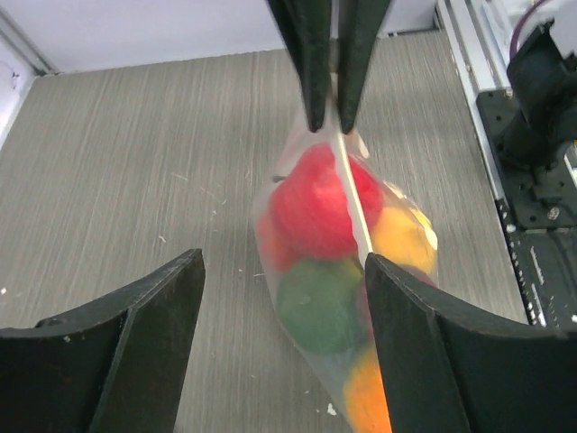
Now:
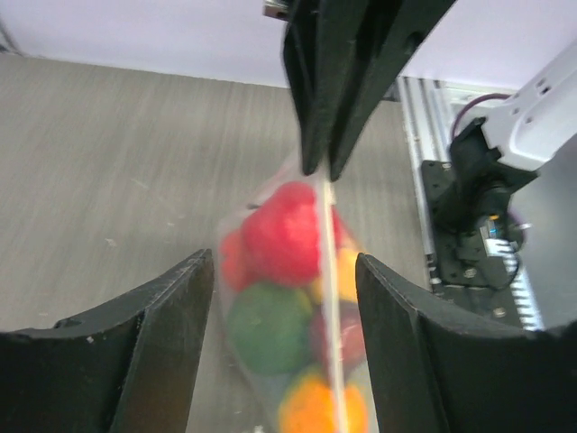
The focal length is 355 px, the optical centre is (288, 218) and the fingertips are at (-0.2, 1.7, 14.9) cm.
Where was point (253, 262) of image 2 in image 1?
[288, 239]
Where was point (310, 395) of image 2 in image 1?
[372, 373]
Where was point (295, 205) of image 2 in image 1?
[320, 170]
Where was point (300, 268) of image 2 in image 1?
[336, 238]
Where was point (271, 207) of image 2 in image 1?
[296, 177]
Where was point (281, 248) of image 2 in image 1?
[313, 220]
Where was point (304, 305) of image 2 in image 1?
[352, 276]
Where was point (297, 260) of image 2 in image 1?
[331, 230]
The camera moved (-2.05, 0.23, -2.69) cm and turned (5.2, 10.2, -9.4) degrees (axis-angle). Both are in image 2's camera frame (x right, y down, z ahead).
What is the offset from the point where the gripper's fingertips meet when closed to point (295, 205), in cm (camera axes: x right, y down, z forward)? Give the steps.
In image 1: (320, 170)
Lens distortion: small
Without the rotation = (320, 170) rotated by (-5.2, -10.2, 9.4) degrees = (262, 203)
Shift in x = 262 − 295 = -33 px
Pixels from centre = 262 − 288 = -26 px
Depth = (focal length × move right − pixels from centre × move ahead) ÷ shift = (355 × (-2.05) − (-26) × (-2.69)) ÷ (-33) = (-727.75 − 69.94) ÷ (-33) = -797.69 ÷ (-33) = 24.2 cm
Right of the camera = (x − centre x) × depth ÷ focal length = (295 − 288) × 24.2 ÷ 355 = 0.5 cm
Down from the camera = (y − centre y) × depth ÷ focal length = (205 − 218) × 24.2 ÷ 355 = -0.9 cm
From the fingertips = (right, down, depth) − fingertips = (0.5, -0.9, 24.2) − (-0.2, 1.7, 14.9) = (0.7, -2.6, 9.3) cm
Between the fingers? no
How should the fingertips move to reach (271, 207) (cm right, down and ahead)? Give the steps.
In image 1: (296, 177)
Lens distortion: small
Without the rotation = (296, 177) rotated by (-5.2, -10.2, 9.4) degrees = (237, 206)
Shift in x = 237 − 271 = -34 px
Pixels from centre = 237 − 288 = -51 px
Depth = (focal length × move right − pixels from centre × move ahead) ÷ shift = (355 × (-2.05) − (-51) × (-2.69)) ÷ (-34) = (-727.75 − 137.19) ÷ (-34) = -864.94 ÷ (-34) = 25.4 cm
Right of the camera = (x − centre x) × depth ÷ focal length = (271 − 288) × 25.4 ÷ 355 = -1.2 cm
Down from the camera = (y − centre y) × depth ÷ focal length = (207 − 218) × 25.4 ÷ 355 = -0.8 cm
From the fingertips = (right, down, depth) − fingertips = (-1.2, -0.8, 25.4) − (-0.2, 1.7, 14.9) = (-1.0, -2.5, 10.5) cm
Between the fingers? no
